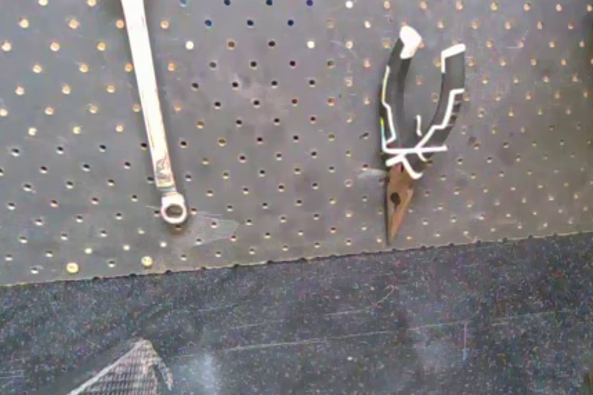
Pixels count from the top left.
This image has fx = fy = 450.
How far left/right must the TCP travel to sit in line with the wrench? 6.1 inches left
To get my fingers lined up with the pliers near (412,142), which way and how far do I move sideways? 0.9 inches right
How far must the end effector move forward until its tips are level with the pliers near (412,142)? about 10.1 inches
Estimate the distance between the camera and the wrench. about 13.2 inches
